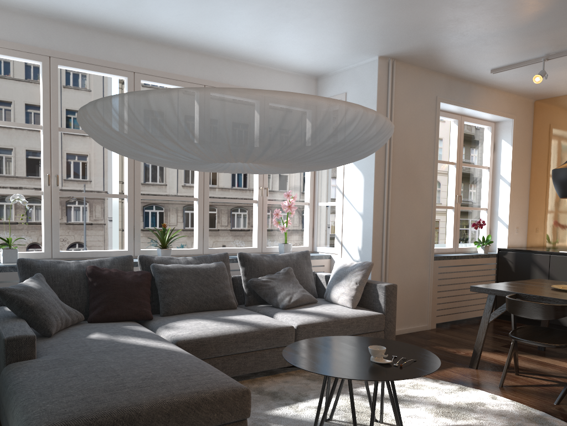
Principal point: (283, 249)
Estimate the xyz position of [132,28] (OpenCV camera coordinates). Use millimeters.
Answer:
(-1288, -1886, 4179)

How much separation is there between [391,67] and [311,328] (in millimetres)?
2742

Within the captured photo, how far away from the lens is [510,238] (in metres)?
6.26

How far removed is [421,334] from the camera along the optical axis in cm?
522

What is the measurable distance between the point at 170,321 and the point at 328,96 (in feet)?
10.3

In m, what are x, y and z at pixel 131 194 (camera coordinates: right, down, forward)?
(-1.37, -0.50, 4.43)

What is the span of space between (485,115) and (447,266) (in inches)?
74.5

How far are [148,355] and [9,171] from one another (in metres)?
58.2

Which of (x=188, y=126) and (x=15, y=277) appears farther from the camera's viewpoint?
(x=15, y=277)

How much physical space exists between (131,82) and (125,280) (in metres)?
1.87

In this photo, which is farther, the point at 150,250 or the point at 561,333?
the point at 150,250

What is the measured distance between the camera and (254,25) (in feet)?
13.3

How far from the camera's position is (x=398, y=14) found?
3.77 meters

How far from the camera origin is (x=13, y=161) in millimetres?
52573

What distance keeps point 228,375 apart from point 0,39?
3102mm

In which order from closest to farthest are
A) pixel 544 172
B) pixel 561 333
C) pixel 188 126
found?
1. pixel 188 126
2. pixel 561 333
3. pixel 544 172

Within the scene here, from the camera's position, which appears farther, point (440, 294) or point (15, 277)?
point (440, 294)

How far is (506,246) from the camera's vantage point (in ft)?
20.4

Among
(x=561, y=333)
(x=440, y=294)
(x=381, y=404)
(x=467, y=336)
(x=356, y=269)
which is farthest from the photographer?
(x=440, y=294)

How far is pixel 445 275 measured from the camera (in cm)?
555

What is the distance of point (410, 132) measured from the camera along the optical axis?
5077 mm

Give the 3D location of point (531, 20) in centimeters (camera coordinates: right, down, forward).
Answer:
(195, -180, 384)

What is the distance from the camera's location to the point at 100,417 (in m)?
1.95
